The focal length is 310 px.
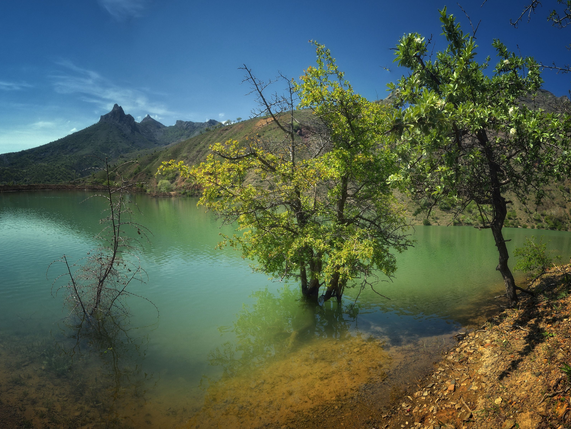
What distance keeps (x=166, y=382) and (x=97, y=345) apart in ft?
12.0

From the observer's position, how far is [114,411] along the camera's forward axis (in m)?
7.71

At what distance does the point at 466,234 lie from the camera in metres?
39.5

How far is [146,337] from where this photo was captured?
11.7m

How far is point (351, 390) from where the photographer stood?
26.0ft

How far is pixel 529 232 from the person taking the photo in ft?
145

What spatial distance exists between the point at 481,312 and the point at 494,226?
5159 millimetres

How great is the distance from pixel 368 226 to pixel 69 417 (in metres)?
11.0

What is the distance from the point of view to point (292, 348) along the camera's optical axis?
10.8 metres

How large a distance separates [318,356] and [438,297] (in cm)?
880

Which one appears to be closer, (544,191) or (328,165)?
(544,191)

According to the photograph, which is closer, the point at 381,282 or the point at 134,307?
the point at 134,307

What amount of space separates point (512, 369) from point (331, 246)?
6610 mm

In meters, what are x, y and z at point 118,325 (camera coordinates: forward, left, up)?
(12.46, 6.73, -4.48)

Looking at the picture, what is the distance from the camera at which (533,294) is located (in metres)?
10.1

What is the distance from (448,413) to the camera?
19.9 feet

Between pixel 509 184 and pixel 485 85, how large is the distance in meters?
3.14

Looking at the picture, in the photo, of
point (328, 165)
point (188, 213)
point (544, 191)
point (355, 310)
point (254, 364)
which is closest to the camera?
point (544, 191)

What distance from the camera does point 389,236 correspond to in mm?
12111

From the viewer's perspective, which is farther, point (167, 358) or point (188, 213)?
point (188, 213)

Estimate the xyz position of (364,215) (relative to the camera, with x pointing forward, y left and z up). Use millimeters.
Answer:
(15443, -4047, -74)

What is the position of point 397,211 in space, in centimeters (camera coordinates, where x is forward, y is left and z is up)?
(1273, -473, 12)

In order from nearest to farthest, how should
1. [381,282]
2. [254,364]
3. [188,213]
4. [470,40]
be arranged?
[470,40], [254,364], [381,282], [188,213]
